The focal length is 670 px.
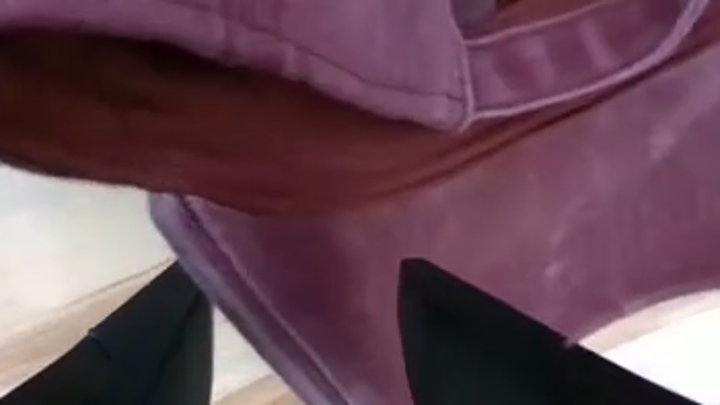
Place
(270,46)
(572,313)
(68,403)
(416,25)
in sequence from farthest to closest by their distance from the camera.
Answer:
1. (572,313)
2. (416,25)
3. (270,46)
4. (68,403)

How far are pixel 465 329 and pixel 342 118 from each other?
1.47 inches

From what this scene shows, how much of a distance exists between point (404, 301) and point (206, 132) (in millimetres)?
41

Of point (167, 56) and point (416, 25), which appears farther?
point (416, 25)

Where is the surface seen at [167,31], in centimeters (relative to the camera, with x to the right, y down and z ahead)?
(-2.0, -1.8, 6.7)

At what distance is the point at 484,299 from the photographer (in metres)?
0.09

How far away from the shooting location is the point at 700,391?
241mm

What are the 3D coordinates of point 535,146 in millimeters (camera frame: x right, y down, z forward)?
(37, -12, 151)

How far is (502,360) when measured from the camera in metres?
0.08

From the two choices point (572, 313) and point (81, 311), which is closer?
point (81, 311)

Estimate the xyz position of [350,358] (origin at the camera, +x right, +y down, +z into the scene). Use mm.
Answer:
(-2, 27, 118)

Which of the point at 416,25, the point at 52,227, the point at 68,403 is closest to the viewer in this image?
the point at 68,403

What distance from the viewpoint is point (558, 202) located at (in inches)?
6.47

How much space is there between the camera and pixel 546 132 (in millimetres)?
149

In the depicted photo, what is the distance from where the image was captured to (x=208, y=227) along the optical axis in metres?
0.09

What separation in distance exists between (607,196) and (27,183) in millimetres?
134

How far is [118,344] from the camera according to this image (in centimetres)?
7.1

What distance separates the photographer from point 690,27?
0.455 feet

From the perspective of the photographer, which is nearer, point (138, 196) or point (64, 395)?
point (64, 395)

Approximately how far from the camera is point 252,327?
101 mm

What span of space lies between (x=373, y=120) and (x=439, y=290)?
0.03 meters

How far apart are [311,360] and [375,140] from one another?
0.124 feet

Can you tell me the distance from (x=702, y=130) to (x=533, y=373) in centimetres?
10.9
